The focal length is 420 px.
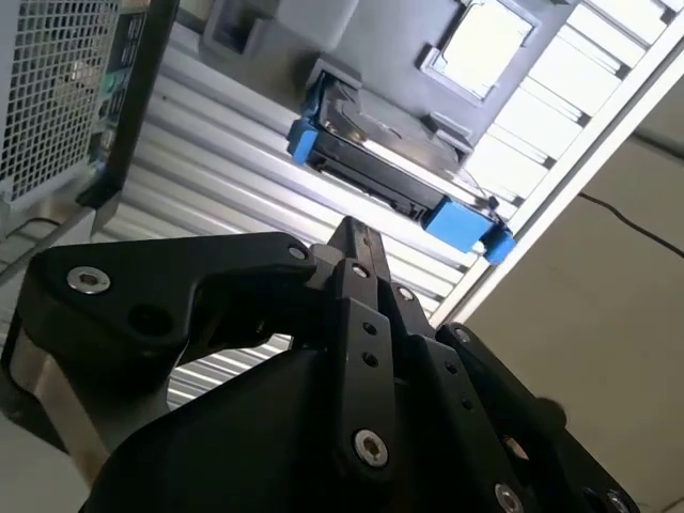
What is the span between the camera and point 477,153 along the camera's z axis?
0.346 metres

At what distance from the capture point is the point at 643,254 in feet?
4.086

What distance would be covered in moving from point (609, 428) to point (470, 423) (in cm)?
214.5

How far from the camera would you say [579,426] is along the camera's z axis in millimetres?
1761

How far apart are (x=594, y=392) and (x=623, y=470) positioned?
634mm

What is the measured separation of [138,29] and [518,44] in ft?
0.836

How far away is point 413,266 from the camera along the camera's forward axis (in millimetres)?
406

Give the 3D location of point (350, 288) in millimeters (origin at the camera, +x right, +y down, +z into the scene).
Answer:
(2, 8, 108)

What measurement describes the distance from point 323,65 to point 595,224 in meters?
1.161

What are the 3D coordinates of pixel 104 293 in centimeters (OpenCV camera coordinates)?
(-3.9, 0.6, 7.0)

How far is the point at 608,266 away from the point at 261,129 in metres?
1.294

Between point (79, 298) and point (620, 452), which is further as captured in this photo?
point (620, 452)

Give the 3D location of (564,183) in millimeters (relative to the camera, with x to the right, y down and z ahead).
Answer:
(192, -62, 360)

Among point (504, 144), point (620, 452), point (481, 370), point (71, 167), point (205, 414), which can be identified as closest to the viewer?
point (205, 414)

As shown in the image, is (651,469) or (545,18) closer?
(545,18)

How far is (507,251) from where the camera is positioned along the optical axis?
0.205 meters

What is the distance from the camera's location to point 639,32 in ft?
0.978

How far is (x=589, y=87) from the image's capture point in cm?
31.8

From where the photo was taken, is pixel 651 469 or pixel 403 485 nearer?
pixel 403 485

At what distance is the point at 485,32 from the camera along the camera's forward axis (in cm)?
28.1

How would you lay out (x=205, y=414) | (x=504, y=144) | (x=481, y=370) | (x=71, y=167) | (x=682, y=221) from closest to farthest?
1. (x=205, y=414)
2. (x=481, y=370)
3. (x=71, y=167)
4. (x=504, y=144)
5. (x=682, y=221)

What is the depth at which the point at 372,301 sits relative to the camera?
0.354 feet
